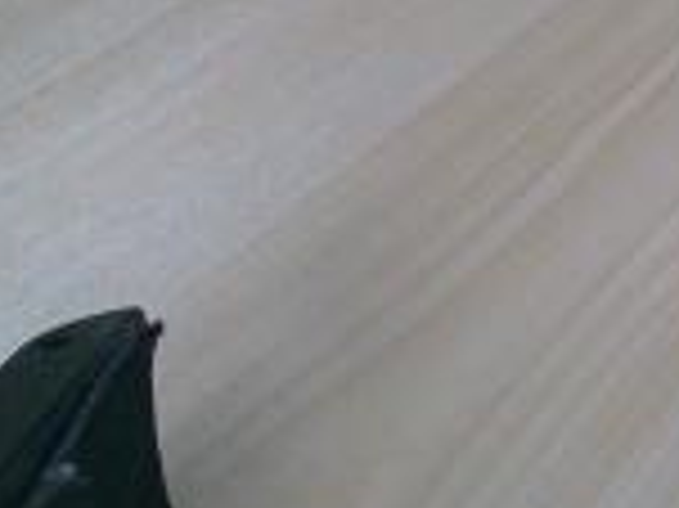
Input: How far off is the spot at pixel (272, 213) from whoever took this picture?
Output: 15.6 centimetres
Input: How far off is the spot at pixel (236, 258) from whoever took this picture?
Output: 15.1 centimetres
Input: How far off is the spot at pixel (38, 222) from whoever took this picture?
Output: 14.3 centimetres
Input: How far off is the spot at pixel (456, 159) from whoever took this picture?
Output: 17.3 centimetres
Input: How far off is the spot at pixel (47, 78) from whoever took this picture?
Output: 15.2 centimetres
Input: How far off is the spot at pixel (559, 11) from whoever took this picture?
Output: 19.6 centimetres
